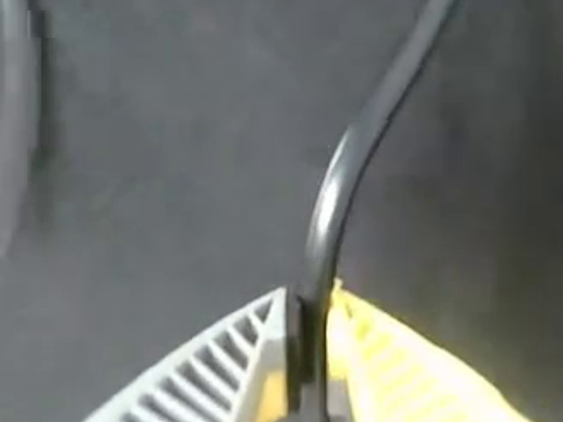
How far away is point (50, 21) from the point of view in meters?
0.178

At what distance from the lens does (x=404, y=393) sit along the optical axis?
0.339 ft

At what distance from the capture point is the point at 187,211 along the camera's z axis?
0.546 feet

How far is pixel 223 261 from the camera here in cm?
16.4

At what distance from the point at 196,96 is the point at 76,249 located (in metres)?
0.044

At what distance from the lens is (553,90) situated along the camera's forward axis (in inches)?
5.41

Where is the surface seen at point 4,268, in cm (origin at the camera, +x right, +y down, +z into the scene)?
(-6.3, 1.3, 18.5)

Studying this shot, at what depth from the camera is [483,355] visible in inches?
5.66

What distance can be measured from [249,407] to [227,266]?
0.060m

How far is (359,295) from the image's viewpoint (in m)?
0.153

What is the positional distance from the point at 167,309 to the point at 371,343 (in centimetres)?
6.6

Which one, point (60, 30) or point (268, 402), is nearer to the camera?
point (268, 402)

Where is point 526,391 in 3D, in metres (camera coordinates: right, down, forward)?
(0.045, 0.033, 0.141)

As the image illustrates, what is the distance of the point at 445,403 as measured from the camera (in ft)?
0.328

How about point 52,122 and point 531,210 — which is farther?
point 52,122

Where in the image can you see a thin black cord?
(392,102)

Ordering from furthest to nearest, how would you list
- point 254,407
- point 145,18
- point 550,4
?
point 145,18
point 550,4
point 254,407

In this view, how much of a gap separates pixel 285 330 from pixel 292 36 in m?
0.065
